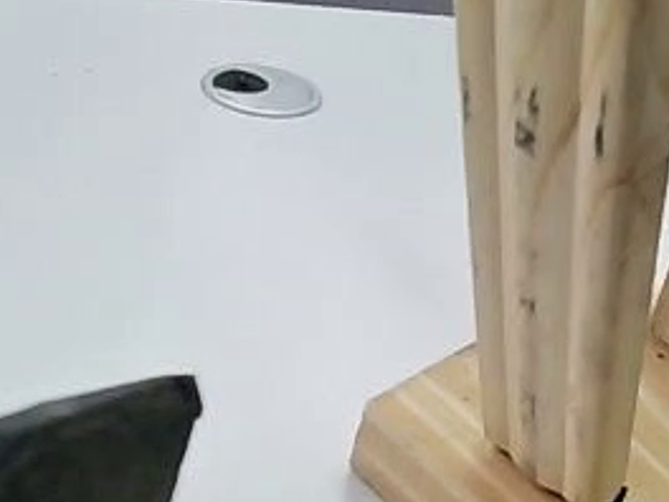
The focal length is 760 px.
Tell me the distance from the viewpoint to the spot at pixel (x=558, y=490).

Approximately 18.7cm.

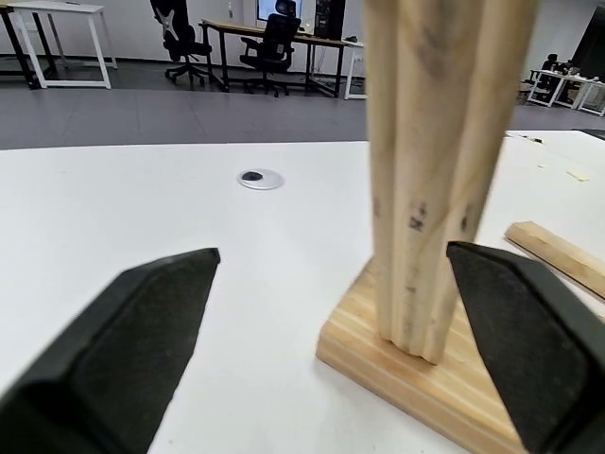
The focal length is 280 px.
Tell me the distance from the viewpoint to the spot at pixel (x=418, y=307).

Approximately 14.4cm.

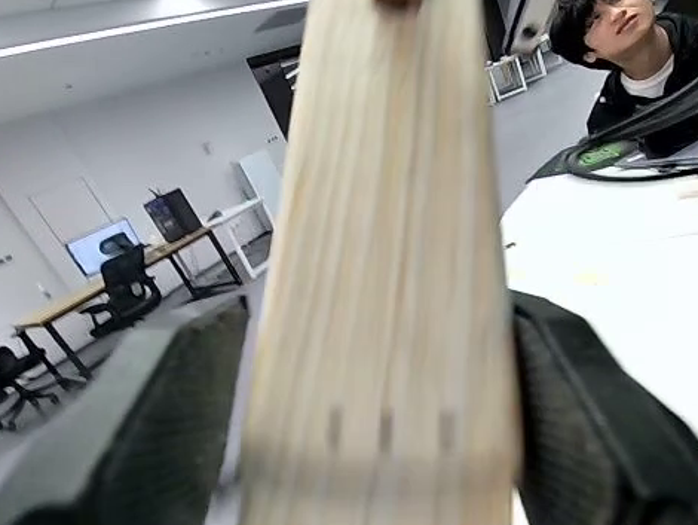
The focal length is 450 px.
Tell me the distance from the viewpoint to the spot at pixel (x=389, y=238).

Approximately 8.3cm.

